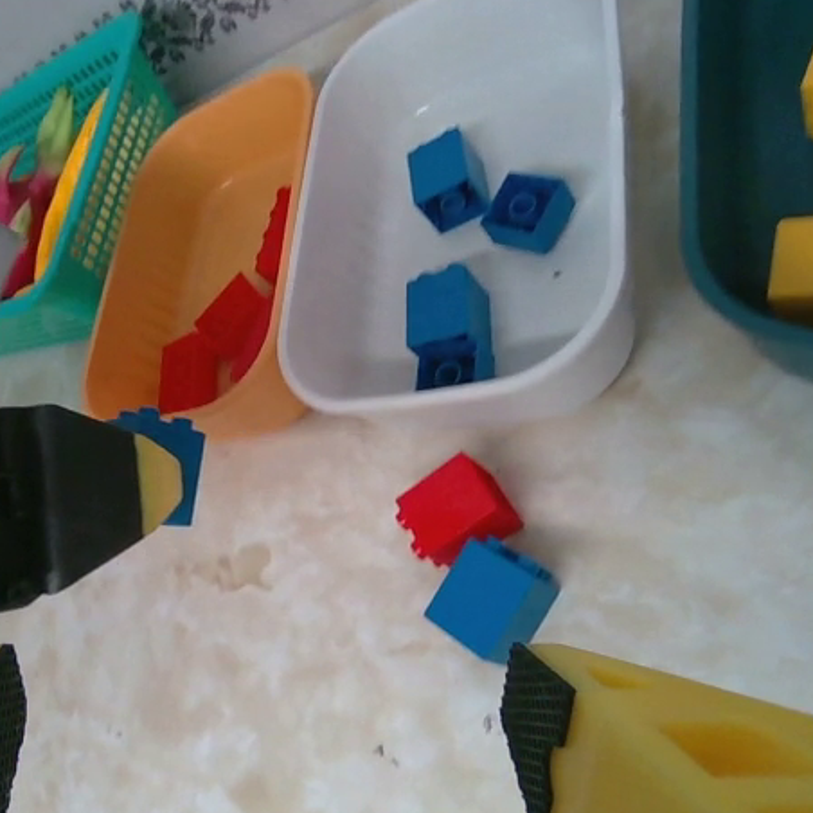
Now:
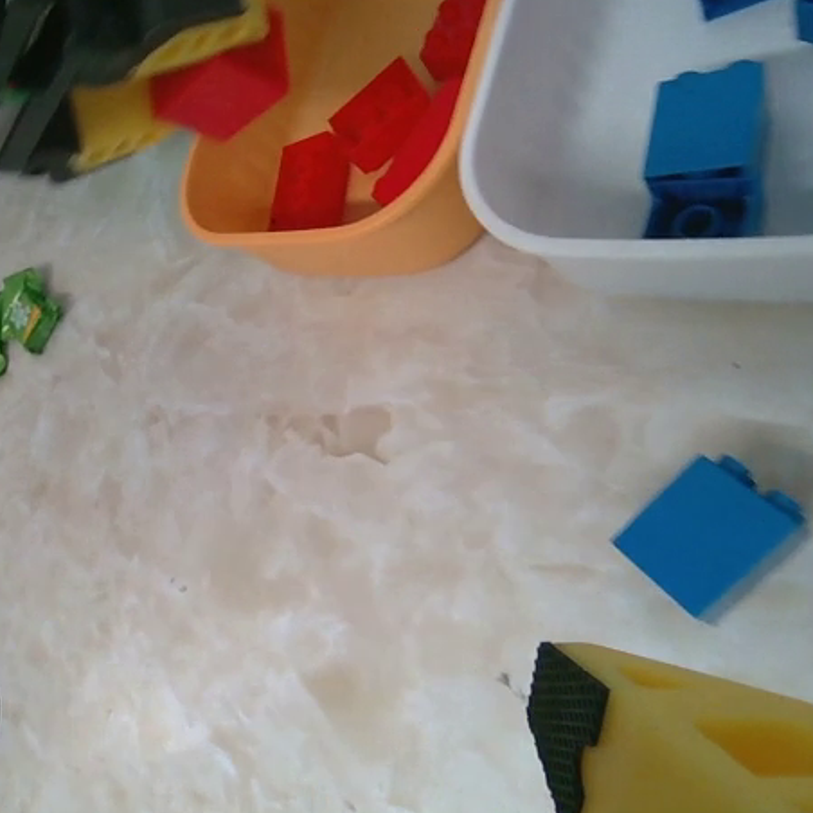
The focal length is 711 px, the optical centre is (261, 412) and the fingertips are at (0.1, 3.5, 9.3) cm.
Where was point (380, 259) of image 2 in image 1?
[246, 425]
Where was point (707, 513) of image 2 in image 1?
[486, 583]
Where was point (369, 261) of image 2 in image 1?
[238, 427]
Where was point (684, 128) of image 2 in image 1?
[428, 311]
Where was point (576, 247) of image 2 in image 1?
[374, 402]
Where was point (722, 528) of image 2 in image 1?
[493, 591]
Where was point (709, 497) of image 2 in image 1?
[484, 570]
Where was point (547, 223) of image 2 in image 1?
[355, 385]
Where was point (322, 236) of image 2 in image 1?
[199, 412]
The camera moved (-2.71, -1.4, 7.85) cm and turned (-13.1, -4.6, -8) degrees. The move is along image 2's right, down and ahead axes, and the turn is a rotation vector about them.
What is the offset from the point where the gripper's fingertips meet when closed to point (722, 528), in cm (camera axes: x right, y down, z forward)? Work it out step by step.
Match in image 1: (493, 591)
Lens distortion: small
Without the rotation = (493, 591) rotated by (13.1, 4.6, 8) degrees = (532, 462)
Parallax in x = 532 - 722 = -190 px
Pixels from centre = 532 - 261 = 271 px
Depth = (focal length * move right - pixels from centre * move ahead) / parallax = (711 * (-2.71) - 271 * 7.85) / (-190) = (-1926.81 - 2127.35) / (-190) = -4054.16 / (-190) = 21.3 cm
Right of the camera ~ 14.0 cm
Down from the camera ~ 3.5 cm
Offset = (right, down, depth) - fingertips = (14.0, 3.5, 21.3) - (0.1, 3.5, 9.3) = (13.9, 0.0, 12.0) cm
Is that point where the fingertips would close? no
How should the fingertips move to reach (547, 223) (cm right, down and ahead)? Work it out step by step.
Match in image 1: (355, 385)
Lens distortion: small
Without the rotation = (355, 385) rotated by (13.1, 4.6, 8) degrees = (433, 235)
Parallax in x = 433 - 547 = -114 px
Pixels from centre = 433 - 261 = 172 px
Depth = (focal length * move right - pixels from centre * move ahead) / parallax = (711 * (-2.71) - 172 * 7.85) / (-114) = (-1926.81 - 1350.2) / (-114) = -3277.01 / (-114) = 28.7 cm
Right of the camera = (x - centre x) * depth / focal length = (547 - 261) * 28.7 / 711 = 11.5 cm
Down from the camera = (y - centre y) * depth / focal length = (223 - 412) * 28.7 / 711 = -7.6 cm
Offset = (right, down, depth) - fingertips = (11.5, -7.6, 28.7) - (0.1, 3.5, 9.3) = (11.4, -11.1, 19.4) cm
Is that point where the fingertips would close? no
